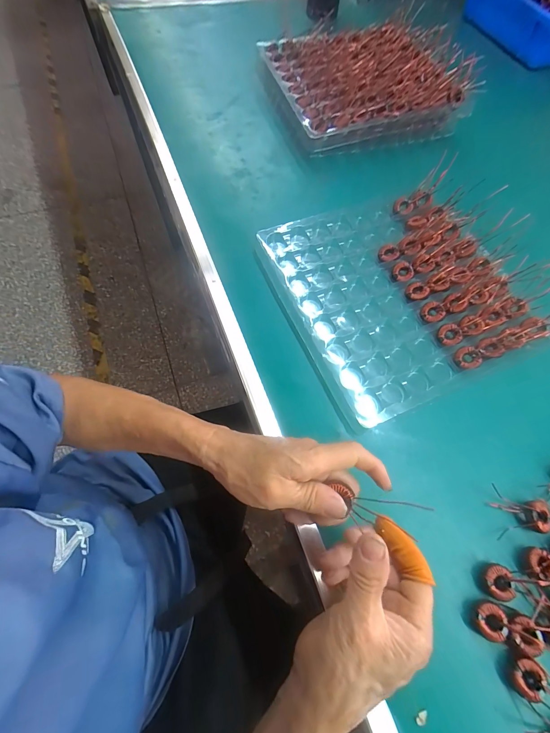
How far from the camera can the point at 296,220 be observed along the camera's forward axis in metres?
0.419

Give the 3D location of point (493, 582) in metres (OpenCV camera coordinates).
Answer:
(0.192, 0.190, 0.270)

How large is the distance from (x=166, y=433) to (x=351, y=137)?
53.3cm

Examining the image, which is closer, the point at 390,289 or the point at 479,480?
the point at 479,480

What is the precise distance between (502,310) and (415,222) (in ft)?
0.551

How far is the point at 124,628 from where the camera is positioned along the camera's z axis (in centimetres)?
24.3

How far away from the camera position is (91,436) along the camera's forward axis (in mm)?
300

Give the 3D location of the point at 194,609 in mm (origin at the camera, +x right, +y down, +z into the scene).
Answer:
(-88, 266, 337)

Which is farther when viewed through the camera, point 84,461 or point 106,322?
point 106,322

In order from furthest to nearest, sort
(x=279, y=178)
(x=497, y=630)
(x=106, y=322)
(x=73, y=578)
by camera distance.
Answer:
(x=106, y=322)
(x=279, y=178)
(x=497, y=630)
(x=73, y=578)

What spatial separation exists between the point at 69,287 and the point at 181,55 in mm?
906

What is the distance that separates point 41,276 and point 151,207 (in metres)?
0.555

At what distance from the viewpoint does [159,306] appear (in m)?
1.194

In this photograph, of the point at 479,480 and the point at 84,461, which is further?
the point at 84,461

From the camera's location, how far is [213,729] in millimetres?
316

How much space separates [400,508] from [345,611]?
0.130 metres

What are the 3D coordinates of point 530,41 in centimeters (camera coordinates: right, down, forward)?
(54.7, -69.6, 65.7)

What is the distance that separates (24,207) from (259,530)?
1.557 metres

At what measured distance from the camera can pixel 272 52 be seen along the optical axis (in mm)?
571

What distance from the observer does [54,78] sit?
1.555 m

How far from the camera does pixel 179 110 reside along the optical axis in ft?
1.716

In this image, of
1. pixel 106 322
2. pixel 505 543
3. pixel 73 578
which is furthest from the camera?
pixel 106 322

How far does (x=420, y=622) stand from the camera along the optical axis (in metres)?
0.204
